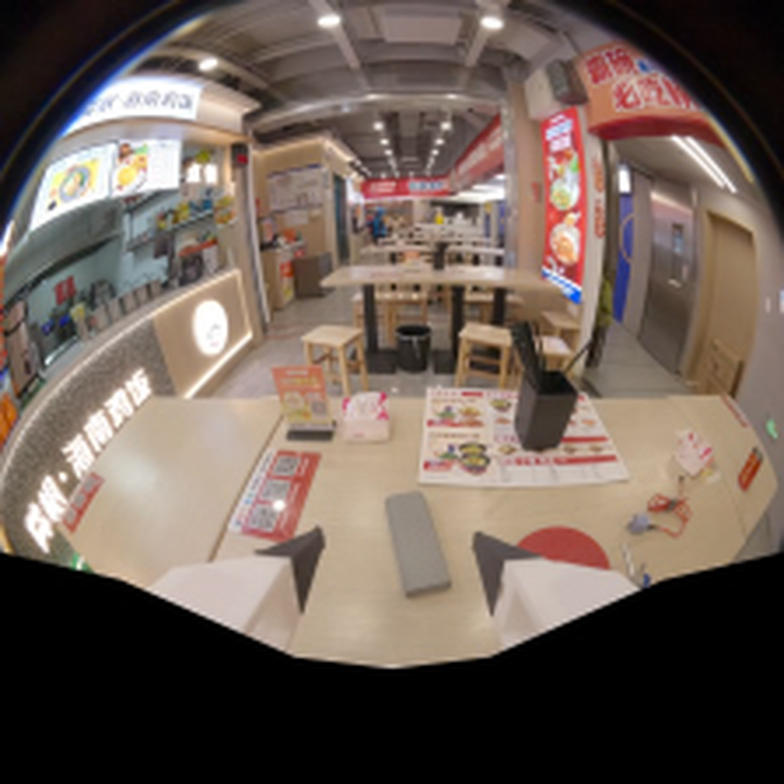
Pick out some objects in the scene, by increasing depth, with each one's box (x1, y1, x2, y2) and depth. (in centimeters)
red round mat: [518, 528, 609, 570], 35.6 cm
gray rectangular case: [385, 490, 452, 595], 39.3 cm
tabletop sign stand: [273, 364, 336, 441], 56.0 cm
paper menu: [420, 388, 630, 486], 58.1 cm
wooden stool: [455, 322, 511, 388], 178.5 cm
wooden stool: [301, 326, 368, 396], 184.8 cm
illuminated menu board: [542, 108, 588, 301], 185.5 cm
wooden stool: [539, 312, 581, 350], 199.7 cm
black trash bin: [396, 326, 430, 374], 212.9 cm

